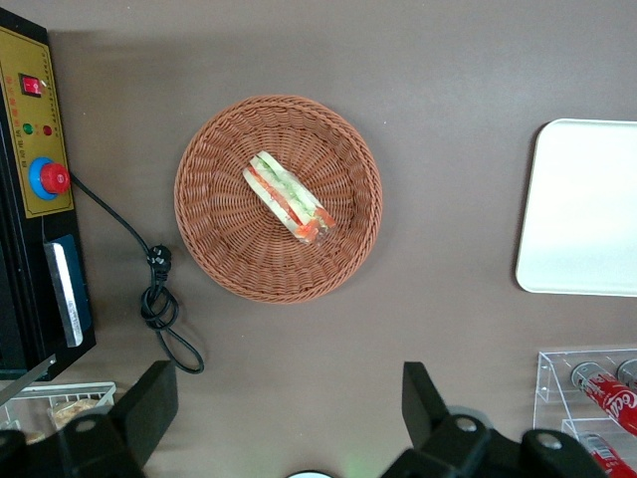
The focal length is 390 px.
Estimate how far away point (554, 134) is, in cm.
56.3
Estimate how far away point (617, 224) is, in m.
0.591
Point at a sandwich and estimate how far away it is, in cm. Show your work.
Pixel: (288, 197)
Opposite edges: (271, 211), (302, 184)
Size in the image = √((302 − 271)² + (211 − 184)²) = 41 px
Physical size ≈ 5.2 cm
Depth = focal length × physical size ÷ size in the image = 390 × 5.2 ÷ 41 = 49.5 cm
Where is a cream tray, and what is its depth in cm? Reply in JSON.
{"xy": [587, 209], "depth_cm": 58.6}
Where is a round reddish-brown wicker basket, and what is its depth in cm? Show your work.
Pixel: (219, 229)
Opposite edges: (174, 199), (381, 199)
Size in the image = 381 − 174 = 207 px
Physical size ≈ 29.0 cm
Depth = focal length × physical size ÷ size in the image = 390 × 29.0 ÷ 207 = 54.6 cm
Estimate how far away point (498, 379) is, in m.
0.657
